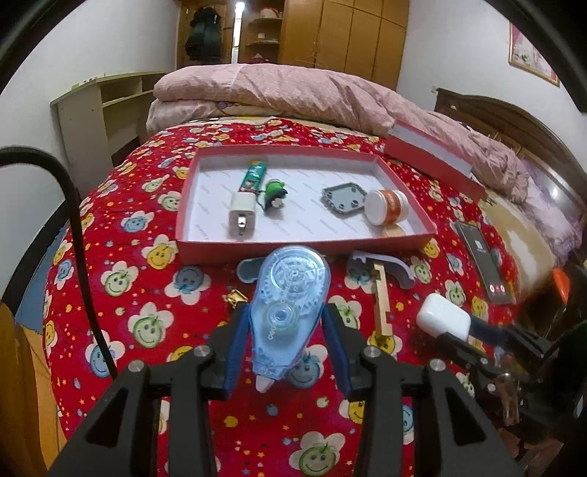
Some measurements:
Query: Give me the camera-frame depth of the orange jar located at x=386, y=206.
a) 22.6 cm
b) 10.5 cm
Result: a)
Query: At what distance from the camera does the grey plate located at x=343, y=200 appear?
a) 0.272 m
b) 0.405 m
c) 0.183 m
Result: a)
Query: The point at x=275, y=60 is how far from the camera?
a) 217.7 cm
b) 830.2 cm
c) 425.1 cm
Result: a)
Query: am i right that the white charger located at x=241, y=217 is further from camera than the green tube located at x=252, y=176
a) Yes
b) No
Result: b)
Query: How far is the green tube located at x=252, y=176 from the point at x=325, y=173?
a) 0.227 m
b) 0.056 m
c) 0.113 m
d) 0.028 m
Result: c)
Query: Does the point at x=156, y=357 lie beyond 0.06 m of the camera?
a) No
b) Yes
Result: b)
